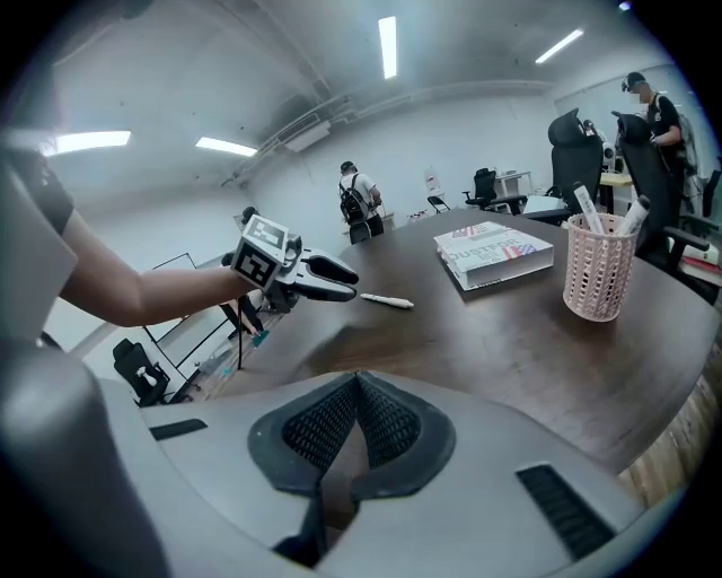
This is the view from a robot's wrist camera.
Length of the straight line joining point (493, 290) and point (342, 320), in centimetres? 27.7 cm
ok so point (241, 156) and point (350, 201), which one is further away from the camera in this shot Point (241, 156)
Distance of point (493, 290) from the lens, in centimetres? 22.8 cm
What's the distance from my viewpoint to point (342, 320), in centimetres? 34.0 cm
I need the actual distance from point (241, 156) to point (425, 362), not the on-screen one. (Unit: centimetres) 481.8 cm
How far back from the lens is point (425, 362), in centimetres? 18.1 cm
